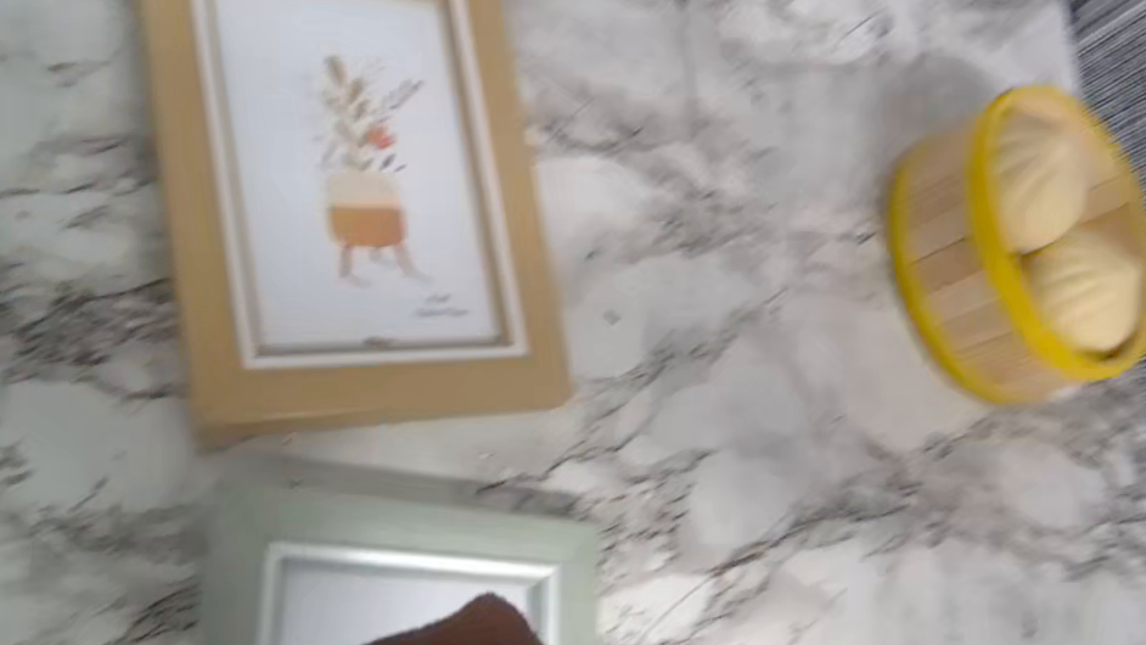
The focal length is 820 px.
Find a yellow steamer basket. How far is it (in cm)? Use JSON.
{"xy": [977, 321], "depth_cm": 43.0}
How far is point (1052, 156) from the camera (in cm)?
44.2
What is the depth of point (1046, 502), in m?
0.493
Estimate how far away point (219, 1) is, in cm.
30.2
